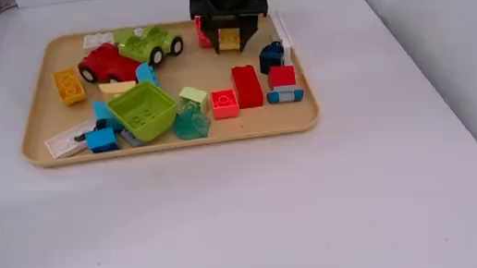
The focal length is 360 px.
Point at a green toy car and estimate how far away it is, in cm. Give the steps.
Pixel: (148, 44)
Endpoints: (116, 32), (178, 55)
Apparent size = sqrt((178 - 116)^2 + (55 - 32)^2) = 66 px
Actual size ≈ 9.7 cm
Distance from the camera = focal length * actual size / apparent size = 360 * 9.7 / 66 = 52.9 cm
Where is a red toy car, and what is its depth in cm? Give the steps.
Pixel: (103, 66)
Endpoints: (78, 64), (136, 61)
Apparent size = sqrt((136 - 78)^2 + (64 - 61)^2) = 58 px
Actual size ≈ 8.0 cm
Distance from the camera = focal length * actual size / apparent size = 360 * 8.0 / 58 = 49.7 cm
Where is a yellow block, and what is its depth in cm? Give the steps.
Pixel: (67, 84)
Endpoints: (57, 90), (80, 82)
Apparent size = sqrt((80 - 57)^2 + (90 - 82)^2) = 24 px
Actual size ≈ 3.3 cm
Distance from the camera = focal length * actual size / apparent size = 360 * 3.3 / 24 = 49.5 cm
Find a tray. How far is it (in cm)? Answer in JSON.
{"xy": [200, 68], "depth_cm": 54.3}
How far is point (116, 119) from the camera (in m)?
0.443
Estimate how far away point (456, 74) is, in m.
0.509
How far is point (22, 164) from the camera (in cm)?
44.2
